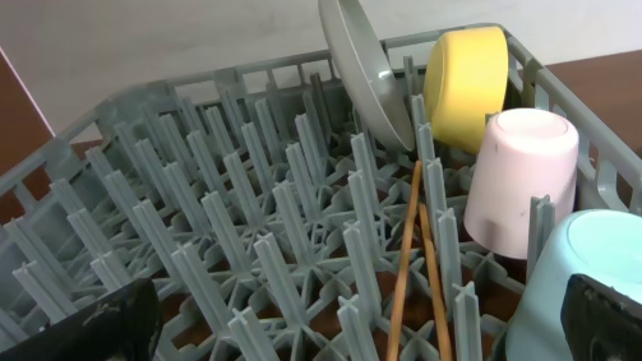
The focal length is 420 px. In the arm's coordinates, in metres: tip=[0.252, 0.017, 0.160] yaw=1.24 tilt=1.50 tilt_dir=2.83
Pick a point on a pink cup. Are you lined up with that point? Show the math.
Pink cup: pixel (530, 147)
Where the gripper would land if lowered vertically: below the image
Offset right in the image ≈ 0.091 m
Offset up in the image ≈ 0.154 m
Image right, in the arm's axes = (cos(yaw), sin(yaw)) = (cos(1.24), sin(1.24)) = (0.325, 0.946)
Image up, in the arm's axes = (-sin(yaw), cos(yaw)) = (-0.946, 0.325)
Move = offset right × image right + offset up × image up = 0.091 × (0.325, 0.946) + 0.154 × (-0.946, 0.325) = (-0.116, 0.136) m
Target = tip + move = (0.252, 0.017) + (-0.116, 0.136) = (0.136, 0.153) m
Distance to move = √((-0.116)² + 0.136²) = 0.179 m
Lined up (within 0.02 m)? 0.179 ≥ 0.02, so no
